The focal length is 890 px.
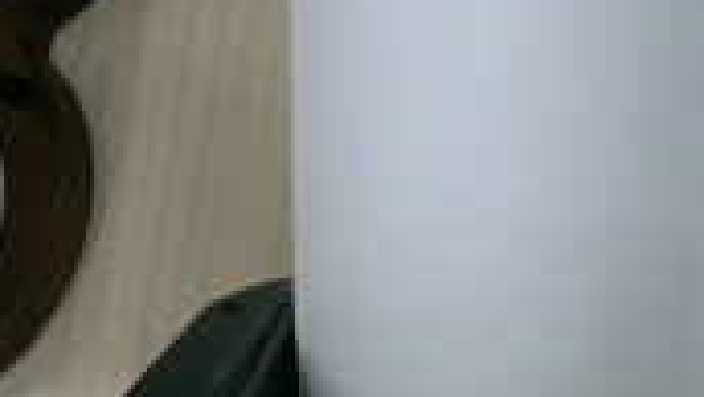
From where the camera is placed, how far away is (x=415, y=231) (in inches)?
2.90

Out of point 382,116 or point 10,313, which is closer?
point 382,116

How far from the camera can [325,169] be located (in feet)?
0.269

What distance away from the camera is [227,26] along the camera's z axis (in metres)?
0.244

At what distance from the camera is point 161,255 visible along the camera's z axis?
23.2cm

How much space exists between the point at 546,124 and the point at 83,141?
0.199 meters

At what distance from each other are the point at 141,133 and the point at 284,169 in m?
0.045

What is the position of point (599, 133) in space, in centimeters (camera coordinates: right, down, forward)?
(2.0, -0.5, 6.9)

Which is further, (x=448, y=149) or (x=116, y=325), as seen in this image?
(x=116, y=325)

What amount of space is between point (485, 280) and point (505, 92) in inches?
0.60

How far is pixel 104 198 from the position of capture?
245 millimetres

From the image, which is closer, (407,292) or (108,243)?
(407,292)

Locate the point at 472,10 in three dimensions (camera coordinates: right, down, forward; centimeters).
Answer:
(1.0, -1.5, 7.3)

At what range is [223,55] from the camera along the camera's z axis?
0.242 metres

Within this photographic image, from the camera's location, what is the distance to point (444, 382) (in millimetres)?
71

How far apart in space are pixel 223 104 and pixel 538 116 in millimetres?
174

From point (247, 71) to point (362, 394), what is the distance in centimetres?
17.0

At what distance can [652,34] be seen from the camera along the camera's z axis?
0.228 feet

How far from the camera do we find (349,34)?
81mm

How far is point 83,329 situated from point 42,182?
3.8 cm

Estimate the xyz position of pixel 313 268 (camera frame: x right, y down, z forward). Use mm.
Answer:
(-3, 6, 83)
